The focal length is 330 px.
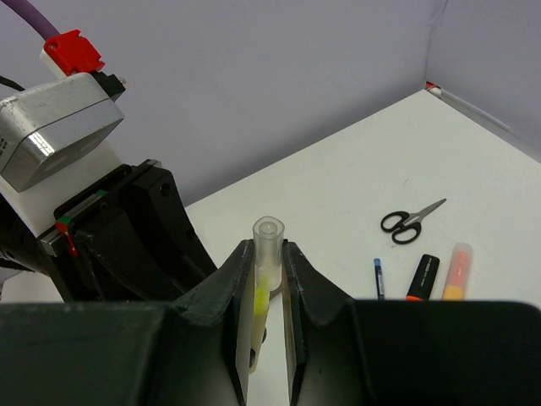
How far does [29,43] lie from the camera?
17.18 inches

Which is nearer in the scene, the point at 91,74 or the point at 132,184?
the point at 91,74

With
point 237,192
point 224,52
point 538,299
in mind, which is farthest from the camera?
point 237,192

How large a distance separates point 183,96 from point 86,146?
449mm

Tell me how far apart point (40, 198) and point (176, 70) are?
0.44 meters

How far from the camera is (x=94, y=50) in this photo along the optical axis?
0.15 metres

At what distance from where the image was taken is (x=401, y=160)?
615mm

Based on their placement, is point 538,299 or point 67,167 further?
point 538,299

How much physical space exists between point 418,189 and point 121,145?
1.700 feet

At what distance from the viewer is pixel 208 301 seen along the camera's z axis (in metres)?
0.08

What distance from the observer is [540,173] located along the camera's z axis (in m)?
0.52

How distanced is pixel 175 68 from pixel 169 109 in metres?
0.07

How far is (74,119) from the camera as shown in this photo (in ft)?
0.41

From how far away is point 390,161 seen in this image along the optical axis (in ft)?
2.03

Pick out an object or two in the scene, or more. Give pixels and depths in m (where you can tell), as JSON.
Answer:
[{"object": "orange-black highlighter", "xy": [423, 277], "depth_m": 0.457}, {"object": "clear cap", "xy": [268, 242]}, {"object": "peach highlighter", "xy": [457, 271], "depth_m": 0.449}, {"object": "blue pen", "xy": [378, 277], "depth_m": 0.482}]

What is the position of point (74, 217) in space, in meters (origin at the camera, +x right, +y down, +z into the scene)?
(-0.089, 0.008, 0.153)

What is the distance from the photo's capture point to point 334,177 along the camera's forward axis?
633 mm

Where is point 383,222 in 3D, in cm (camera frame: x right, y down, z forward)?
(18.9, 3.5, 54.2)
